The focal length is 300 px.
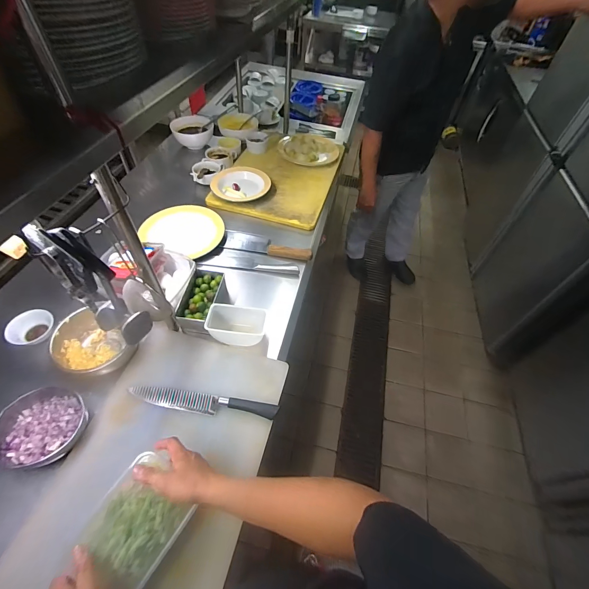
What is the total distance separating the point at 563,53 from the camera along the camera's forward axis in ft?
4.91

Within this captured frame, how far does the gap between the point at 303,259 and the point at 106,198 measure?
55.9 centimetres

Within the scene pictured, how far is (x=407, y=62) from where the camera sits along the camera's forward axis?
112.8 cm

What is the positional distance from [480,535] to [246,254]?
140.0 cm

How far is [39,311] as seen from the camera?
2.249 feet

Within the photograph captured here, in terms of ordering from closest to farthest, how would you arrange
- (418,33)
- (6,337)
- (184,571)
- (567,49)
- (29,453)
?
(184,571) < (29,453) < (6,337) < (418,33) < (567,49)

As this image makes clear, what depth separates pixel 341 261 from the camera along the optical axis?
2.01 meters

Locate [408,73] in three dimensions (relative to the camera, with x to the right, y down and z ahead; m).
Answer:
(0.436, -0.842, 1.152)

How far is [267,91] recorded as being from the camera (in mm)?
1722

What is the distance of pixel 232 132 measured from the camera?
121.1 cm

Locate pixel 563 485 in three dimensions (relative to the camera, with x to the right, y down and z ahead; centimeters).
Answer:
(95.6, 68.0, 107.1)

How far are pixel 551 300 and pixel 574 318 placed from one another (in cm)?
11.6

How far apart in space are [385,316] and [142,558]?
1.57 m

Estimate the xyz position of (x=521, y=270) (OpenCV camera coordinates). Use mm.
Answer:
(1207, -128, 1605)

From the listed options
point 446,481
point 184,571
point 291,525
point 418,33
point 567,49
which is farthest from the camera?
point 567,49

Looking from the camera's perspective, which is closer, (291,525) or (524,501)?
(291,525)

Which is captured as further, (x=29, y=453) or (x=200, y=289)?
(x=200, y=289)

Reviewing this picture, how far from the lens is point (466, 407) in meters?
1.46

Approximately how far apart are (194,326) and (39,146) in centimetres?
44.3

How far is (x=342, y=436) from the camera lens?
1381 millimetres

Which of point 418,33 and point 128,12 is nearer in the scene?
point 128,12

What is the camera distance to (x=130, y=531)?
0.43 meters

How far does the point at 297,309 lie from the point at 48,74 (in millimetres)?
642
